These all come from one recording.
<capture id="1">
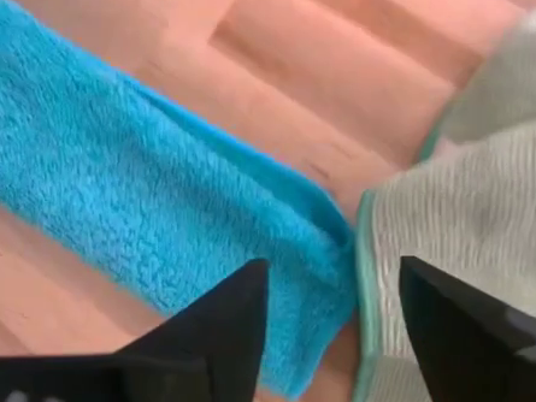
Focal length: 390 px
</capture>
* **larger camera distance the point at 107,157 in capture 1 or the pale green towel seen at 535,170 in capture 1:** The point at 107,157 in capture 1.
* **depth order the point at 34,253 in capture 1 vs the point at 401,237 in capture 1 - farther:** The point at 34,253 in capture 1.
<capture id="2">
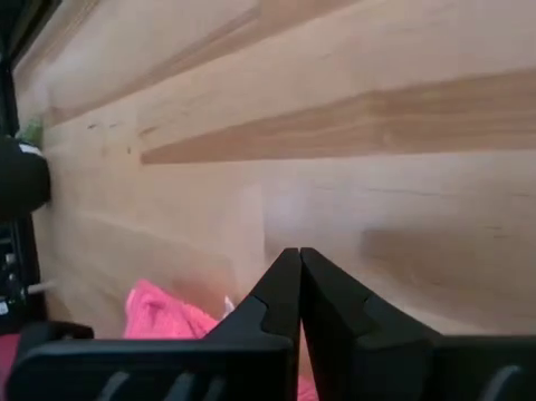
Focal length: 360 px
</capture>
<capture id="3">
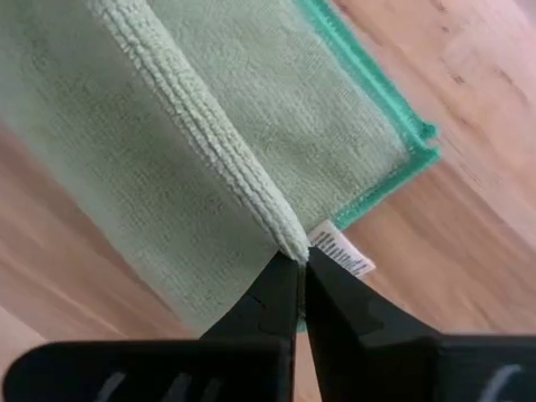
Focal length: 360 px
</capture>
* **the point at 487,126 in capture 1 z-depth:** 0.131 meters.
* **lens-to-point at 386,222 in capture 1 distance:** 0.126 meters.
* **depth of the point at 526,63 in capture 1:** 0.126 meters.
